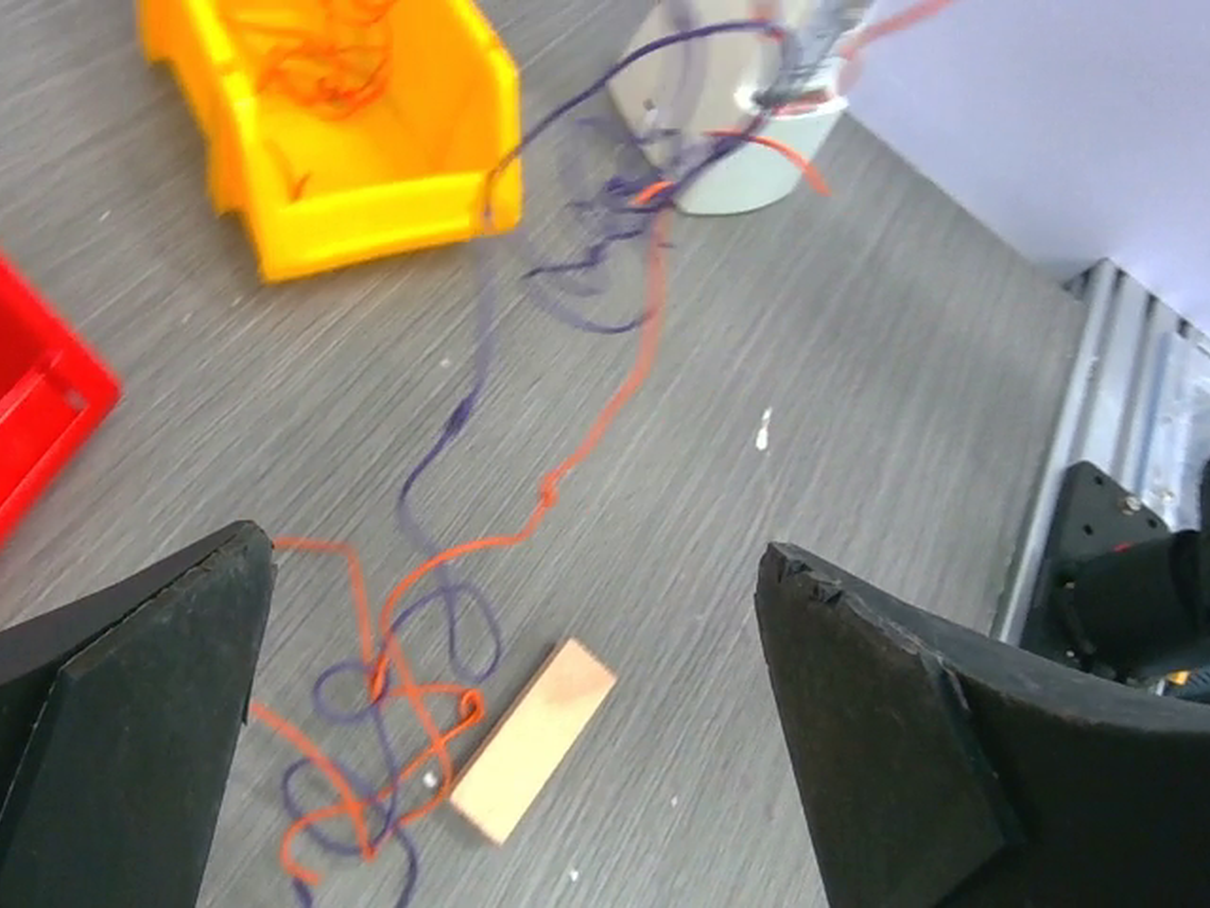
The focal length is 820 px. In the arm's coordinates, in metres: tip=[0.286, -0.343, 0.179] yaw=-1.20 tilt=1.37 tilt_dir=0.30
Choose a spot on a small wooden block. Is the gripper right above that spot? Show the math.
Small wooden block: at (535, 738)
Spot straight below the gripper: (367, 717)
Error right in the picture ~ 0.059 m
Error up in the picture ~ -0.006 m
Picture right, in the arm's axes = (cos(yaw), sin(yaw)) = (cos(-1.20), sin(-1.20)) = (0.362, -0.932)
Picture up, in the arm's axes = (-sin(yaw), cos(yaw)) = (0.932, 0.362)
Move = error right * picture right + error up * picture up = 0.059 * (0.362, -0.932) + (-0.006) * (0.932, 0.362) = (0.016, -0.057) m
Goal = tip + move = (0.286, -0.343) + (0.016, -0.057) = (0.302, -0.400) m
Length of the move = sqrt(0.016**2 + (-0.057)**2) = 0.059 m
Lined up (within 0.02 m)? 0.059 >= 0.02, so no
